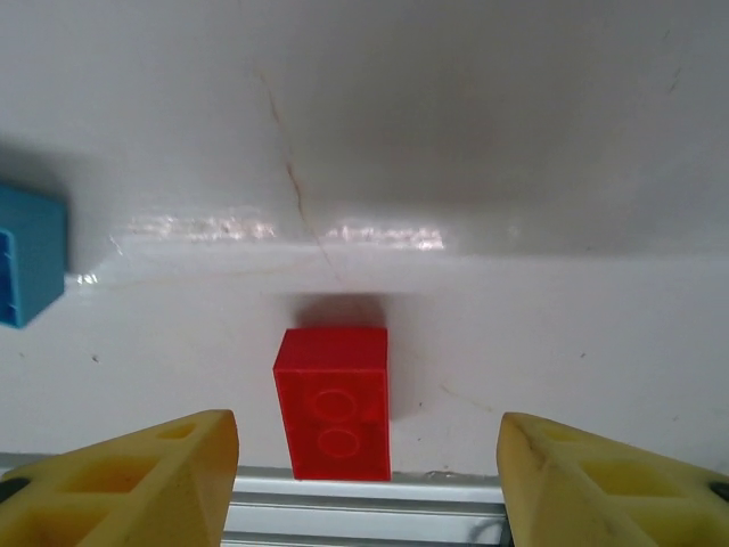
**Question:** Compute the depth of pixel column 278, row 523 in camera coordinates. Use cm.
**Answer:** The camera is 19.9 centimetres from pixel column 278, row 523.

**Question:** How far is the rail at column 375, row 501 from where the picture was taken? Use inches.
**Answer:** The depth is 7.4 inches.

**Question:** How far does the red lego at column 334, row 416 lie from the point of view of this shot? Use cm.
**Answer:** The camera is 13.2 centimetres from the red lego at column 334, row 416.

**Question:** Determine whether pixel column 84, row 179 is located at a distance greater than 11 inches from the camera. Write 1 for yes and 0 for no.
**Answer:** 0

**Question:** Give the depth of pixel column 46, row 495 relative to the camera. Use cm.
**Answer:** About 6.0 centimetres from the camera.

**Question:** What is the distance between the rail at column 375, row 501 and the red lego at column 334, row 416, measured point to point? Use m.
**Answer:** Straight line: 0.078 metres.

